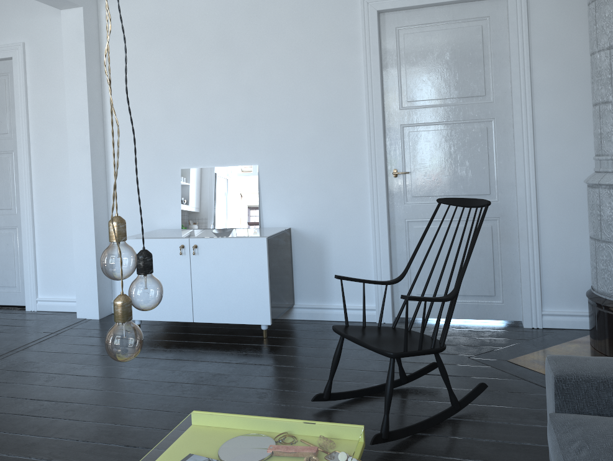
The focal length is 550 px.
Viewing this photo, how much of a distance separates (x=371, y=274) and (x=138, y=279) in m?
3.16

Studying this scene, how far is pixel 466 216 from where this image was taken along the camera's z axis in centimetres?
404

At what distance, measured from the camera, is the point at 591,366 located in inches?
76.6

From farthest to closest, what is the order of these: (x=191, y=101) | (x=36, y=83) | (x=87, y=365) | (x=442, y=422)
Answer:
(x=36, y=83) → (x=191, y=101) → (x=87, y=365) → (x=442, y=422)

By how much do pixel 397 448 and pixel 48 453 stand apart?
1.55 m

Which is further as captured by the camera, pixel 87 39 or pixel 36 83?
pixel 36 83

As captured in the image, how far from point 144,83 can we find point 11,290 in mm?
2427

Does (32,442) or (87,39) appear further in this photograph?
(87,39)

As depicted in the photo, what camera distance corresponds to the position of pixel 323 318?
4380 mm

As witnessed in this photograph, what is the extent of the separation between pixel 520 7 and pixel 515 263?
1.81m

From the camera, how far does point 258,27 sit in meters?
4.24

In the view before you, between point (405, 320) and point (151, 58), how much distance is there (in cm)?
329

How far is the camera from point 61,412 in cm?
299

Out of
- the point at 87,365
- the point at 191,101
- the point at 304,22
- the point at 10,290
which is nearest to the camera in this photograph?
the point at 87,365

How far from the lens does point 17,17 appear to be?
16.0 ft

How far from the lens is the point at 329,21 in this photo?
4.07m

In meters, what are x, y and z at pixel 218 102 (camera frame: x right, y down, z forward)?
(-0.72, -1.05, 4.42)

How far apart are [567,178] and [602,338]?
3.51ft

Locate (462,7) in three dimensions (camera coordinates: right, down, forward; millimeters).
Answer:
(1142, -1620, 3839)

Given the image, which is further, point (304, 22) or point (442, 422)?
point (304, 22)

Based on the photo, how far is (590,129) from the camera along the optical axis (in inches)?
145

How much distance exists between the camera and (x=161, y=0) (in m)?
4.45

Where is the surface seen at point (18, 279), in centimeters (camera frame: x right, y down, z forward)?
(-273, 46, 529)
